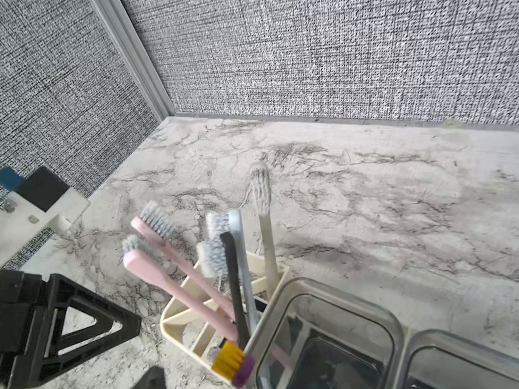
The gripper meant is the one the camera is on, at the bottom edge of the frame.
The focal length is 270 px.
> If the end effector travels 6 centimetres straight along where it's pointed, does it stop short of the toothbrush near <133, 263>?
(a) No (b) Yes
a
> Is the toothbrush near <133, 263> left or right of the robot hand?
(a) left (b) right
a
